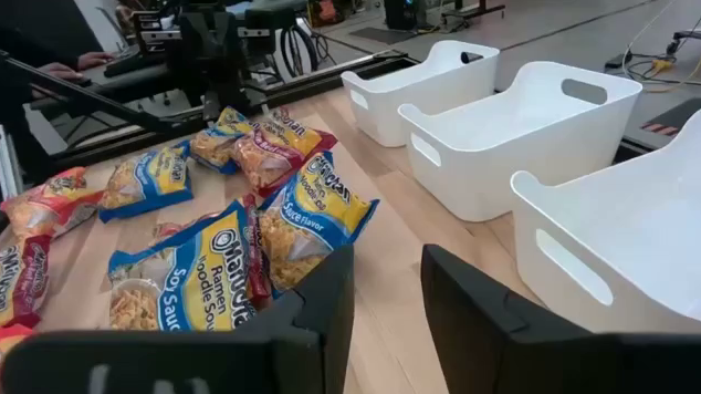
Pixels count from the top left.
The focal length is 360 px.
Question: So how far away from us is the surface at <671, 51> in this picture? A rough figure will do.
Answer: About 238 cm

Question: From the camera, how far is the surface at <649, 58>? A rough figure will do.
Answer: About 239 cm

Question: Does the surface at <27, 226> or the surface at <394, 266> sit farther from the camera?
Answer: The surface at <27, 226>

Question: Figure out whether the surface at <511, 30> or the surface at <536, 71> is nearer the camera.
Answer: The surface at <536, 71>

Question: Compute the norm of the vector from the surface at <511, 30> to the surface at <115, 263>. A rough figure will do.
Answer: About 379 cm

